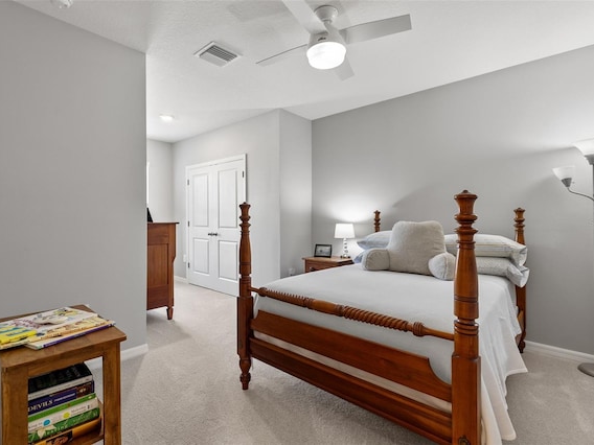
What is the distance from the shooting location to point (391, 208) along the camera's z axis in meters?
3.66

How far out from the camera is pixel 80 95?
7.50 feet

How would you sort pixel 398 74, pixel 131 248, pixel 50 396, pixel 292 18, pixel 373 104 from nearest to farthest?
pixel 50 396
pixel 292 18
pixel 131 248
pixel 398 74
pixel 373 104

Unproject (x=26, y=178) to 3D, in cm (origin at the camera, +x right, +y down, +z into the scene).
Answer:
(-182, -30, 206)

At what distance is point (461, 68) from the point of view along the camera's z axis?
291 centimetres

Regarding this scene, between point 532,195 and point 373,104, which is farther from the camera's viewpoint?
point 373,104

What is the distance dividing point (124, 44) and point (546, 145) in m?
3.65

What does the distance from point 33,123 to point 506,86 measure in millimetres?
3895

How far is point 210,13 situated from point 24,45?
1.26m

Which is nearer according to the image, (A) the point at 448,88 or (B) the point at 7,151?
(B) the point at 7,151

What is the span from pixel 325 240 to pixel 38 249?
10.1 feet

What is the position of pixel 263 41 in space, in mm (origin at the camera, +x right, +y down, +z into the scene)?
(-271, -1430, 2441)

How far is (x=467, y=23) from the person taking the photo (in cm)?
226

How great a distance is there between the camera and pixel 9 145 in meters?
1.99

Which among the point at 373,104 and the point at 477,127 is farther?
the point at 373,104

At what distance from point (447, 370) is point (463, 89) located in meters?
2.93

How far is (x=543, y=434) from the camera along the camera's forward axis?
1681 mm

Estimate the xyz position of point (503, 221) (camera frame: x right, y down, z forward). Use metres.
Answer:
(1.92, 0.00, 2.93)

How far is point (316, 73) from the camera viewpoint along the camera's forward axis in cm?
302

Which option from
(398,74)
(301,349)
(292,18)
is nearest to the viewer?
(301,349)

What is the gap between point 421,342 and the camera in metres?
1.36

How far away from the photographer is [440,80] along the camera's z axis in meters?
3.17

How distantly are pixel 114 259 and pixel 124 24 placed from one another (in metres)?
1.77
